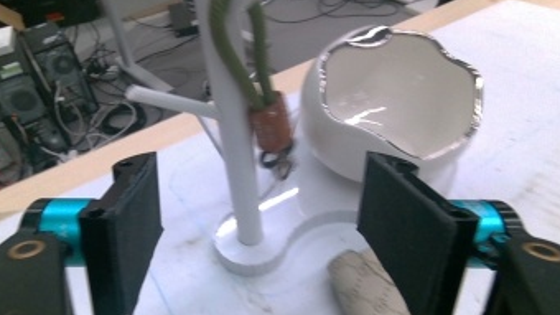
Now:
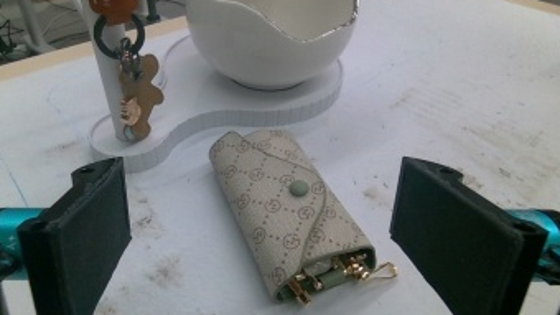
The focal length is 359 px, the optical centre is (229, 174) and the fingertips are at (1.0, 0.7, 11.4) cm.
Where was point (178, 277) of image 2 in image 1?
out of view
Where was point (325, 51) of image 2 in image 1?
[444, 160]
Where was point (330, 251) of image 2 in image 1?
out of view
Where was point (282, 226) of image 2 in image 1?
out of view
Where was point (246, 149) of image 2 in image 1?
[367, 273]
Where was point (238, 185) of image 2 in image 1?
[362, 314]
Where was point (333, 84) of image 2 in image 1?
[447, 174]
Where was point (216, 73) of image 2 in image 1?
[327, 168]
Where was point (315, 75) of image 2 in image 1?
[431, 177]
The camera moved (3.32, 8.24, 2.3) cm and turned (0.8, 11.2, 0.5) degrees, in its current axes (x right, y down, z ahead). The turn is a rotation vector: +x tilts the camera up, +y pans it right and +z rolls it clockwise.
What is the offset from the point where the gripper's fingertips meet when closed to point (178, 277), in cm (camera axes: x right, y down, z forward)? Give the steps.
Same point in image 1: out of view, so can't triangulate
Depth by eye ≈ 19.1 cm
Right of the camera = (x − centre x) × depth ÷ focal length = (178 − 229) × 19.1 ÷ 359 = -2.7 cm
Down from the camera = (y − centre y) × depth ÷ focal length = (277 − 174) × 19.1 ÷ 359 = 5.5 cm
From the fingertips = (right, down, depth) − fingertips = (-2.7, 5.5, 19.1) − (1.0, 0.7, 11.4) = (-3.7, 4.8, 7.7) cm
Between the fingers? no
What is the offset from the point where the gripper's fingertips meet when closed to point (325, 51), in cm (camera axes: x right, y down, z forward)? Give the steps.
Same point in image 1: (444, 160)
Lens distortion: small
Without the rotation = (444, 160) rotated by (-0.8, -11.2, -0.5) degrees = (357, 165)
Disparity in y = 165 − 51 = 114 px
Pixels from centre = 165 − 174 = -9 px
Depth = (focal length × move down − pixels from centre × move ahead) ÷ disparity = (359 × 8.24 − (-9) × 2.3) ÷ 114 = (2958.16 − (-20.7)) ÷ 114 = 2978.86 ÷ 114 = 26.1 cm
Right of the camera = (x − centre x) × depth ÷ focal length = (325 − 229) × 26.1 ÷ 359 = 7.0 cm
Down from the camera = (y − centre y) × depth ÷ focal length = (51 − 174) × 26.1 ÷ 359 = -8.9 cm
From the fingertips = (right, down, depth) − fingertips = (7.0, -8.9, 26.1) − (1.0, 0.7, 11.4) = (6.0, -9.6, 14.7) cm
Between the fingers? no
